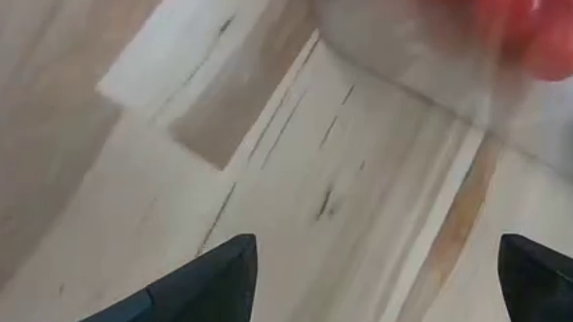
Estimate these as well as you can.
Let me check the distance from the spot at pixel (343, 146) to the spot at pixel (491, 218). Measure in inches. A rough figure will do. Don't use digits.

three inches

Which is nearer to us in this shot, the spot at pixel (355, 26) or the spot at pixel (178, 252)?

the spot at pixel (178, 252)

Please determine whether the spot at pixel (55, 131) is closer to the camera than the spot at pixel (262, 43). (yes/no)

yes

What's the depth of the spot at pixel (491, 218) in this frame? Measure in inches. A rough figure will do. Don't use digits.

seven inches

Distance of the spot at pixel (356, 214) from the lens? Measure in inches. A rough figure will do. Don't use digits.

six inches

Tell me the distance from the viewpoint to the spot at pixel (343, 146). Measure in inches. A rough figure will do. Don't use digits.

six inches

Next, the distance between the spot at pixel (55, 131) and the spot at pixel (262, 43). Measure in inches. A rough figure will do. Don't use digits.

three inches

